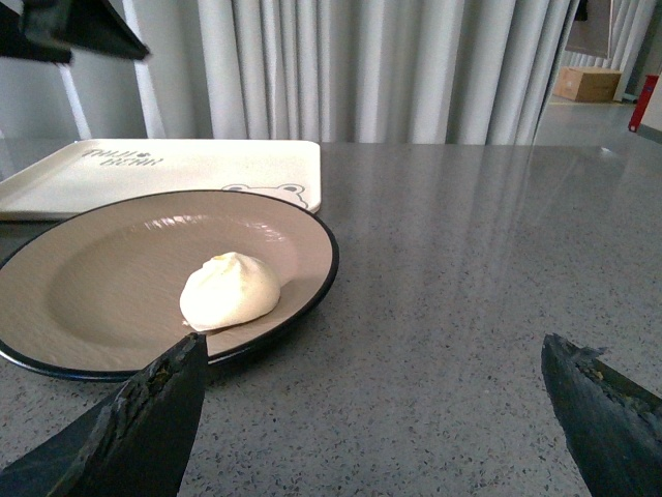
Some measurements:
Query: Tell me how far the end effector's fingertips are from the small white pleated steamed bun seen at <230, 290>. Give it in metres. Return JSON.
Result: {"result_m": 0.146}
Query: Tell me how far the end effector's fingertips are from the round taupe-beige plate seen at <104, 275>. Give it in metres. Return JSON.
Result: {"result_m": 0.269}
